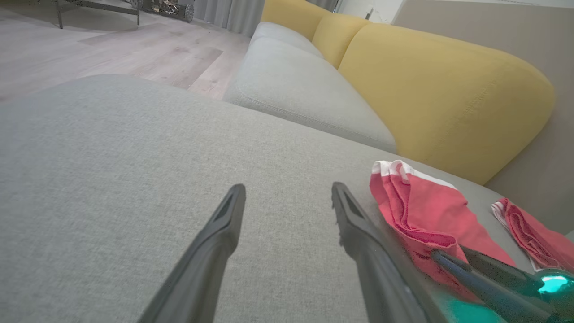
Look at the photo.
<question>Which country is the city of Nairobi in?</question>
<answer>Nairobi is in Kenya.</answer>
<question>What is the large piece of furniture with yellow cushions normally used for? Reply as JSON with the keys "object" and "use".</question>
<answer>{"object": "sofa", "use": "sitting or lounging on"}</answer>
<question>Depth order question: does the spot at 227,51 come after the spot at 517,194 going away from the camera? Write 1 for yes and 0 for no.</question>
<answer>1</answer>
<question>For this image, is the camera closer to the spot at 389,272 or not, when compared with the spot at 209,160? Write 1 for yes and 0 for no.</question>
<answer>1</answer>
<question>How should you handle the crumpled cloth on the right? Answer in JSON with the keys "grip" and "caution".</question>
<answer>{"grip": "pinch a raised fold of the fabric between the fingers", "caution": "lift it gently so it doesn't snag or drag"}</answer>
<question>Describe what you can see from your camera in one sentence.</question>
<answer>My two dark gripper fingers are held over a grey sofa seat, with yellow back cushions beyond, crumpled pinkish-red and white cloth on the right, and a pale wood-look floor in the background.</answer>
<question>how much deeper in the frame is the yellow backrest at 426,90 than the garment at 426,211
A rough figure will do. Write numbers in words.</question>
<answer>eighteen inches</answer>
